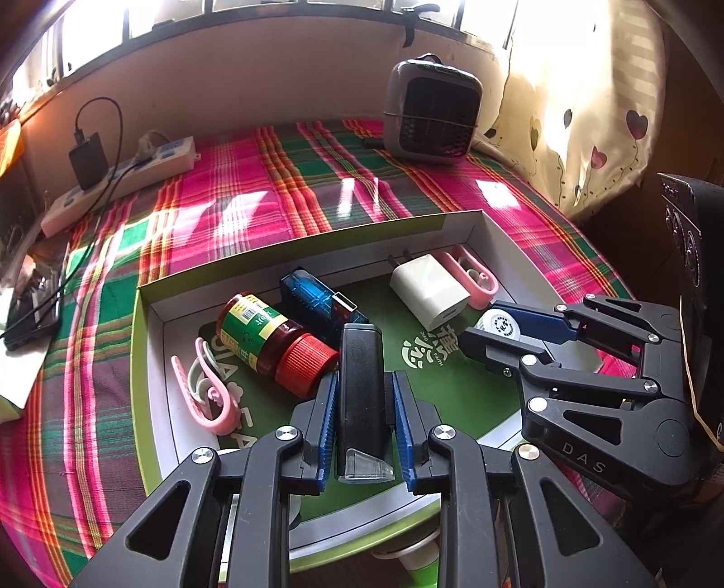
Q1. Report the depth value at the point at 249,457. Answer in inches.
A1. I'd say 2.6 in.

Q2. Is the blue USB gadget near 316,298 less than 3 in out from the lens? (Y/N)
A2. N

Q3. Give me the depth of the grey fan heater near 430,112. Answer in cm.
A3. Approximately 25.4 cm.

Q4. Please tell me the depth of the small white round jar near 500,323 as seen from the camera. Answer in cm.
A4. The small white round jar near 500,323 sits about 14.6 cm away.

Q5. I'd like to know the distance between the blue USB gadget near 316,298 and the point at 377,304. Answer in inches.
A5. Approximately 1.7 in.

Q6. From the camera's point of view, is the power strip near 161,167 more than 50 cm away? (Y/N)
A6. N

